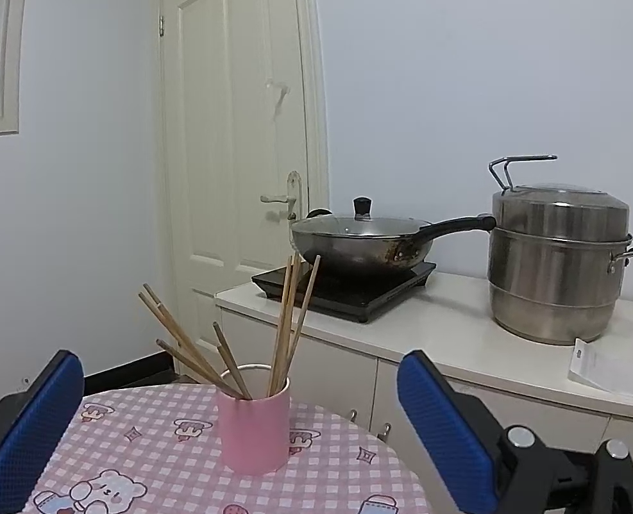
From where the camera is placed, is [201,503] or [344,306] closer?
[201,503]

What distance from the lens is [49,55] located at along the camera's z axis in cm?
126.5

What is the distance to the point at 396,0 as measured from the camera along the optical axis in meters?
0.929

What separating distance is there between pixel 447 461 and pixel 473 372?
47.5cm

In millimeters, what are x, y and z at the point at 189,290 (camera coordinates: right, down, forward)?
(-587, 157, 1776)

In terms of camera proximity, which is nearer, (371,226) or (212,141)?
(371,226)

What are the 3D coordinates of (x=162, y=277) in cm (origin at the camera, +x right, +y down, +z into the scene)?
(-76.5, 10.8, 187.8)

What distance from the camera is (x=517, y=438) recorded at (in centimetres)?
7.5

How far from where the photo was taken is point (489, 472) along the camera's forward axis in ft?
0.234

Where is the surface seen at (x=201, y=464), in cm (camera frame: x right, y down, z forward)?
(-12.6, 24.9, 41.0)

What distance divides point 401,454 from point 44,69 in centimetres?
184.0

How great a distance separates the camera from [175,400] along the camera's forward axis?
0.544 metres

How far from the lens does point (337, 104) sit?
113.2 centimetres

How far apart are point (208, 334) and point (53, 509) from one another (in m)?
1.480

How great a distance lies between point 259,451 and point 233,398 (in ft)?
0.250

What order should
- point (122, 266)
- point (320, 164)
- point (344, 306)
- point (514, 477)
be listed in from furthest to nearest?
point (122, 266)
point (320, 164)
point (344, 306)
point (514, 477)

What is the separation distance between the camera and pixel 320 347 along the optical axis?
0.674m

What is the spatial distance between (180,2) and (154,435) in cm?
177.6

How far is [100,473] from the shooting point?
1.193ft

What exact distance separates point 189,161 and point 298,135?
0.619 meters

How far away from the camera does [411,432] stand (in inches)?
22.90

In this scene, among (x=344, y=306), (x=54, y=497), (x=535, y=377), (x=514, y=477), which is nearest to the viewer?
(x=514, y=477)

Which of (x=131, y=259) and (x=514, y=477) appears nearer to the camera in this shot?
(x=514, y=477)
